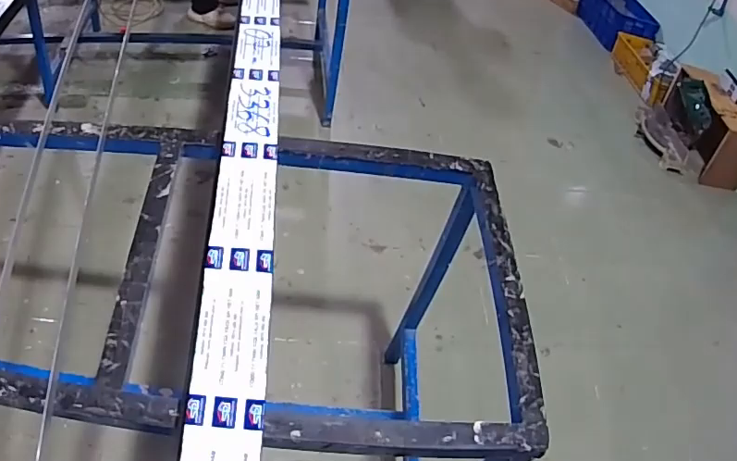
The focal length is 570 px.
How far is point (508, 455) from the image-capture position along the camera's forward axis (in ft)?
2.639

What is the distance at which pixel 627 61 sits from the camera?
329.2cm

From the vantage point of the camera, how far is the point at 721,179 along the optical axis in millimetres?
2725

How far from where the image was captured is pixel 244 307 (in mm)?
783

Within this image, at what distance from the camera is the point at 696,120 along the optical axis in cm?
259.0

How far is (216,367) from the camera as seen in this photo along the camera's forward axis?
71.0 centimetres

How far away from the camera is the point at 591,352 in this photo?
6.290ft

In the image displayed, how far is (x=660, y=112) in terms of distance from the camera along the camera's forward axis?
2.888m

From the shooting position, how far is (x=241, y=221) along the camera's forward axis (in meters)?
0.881
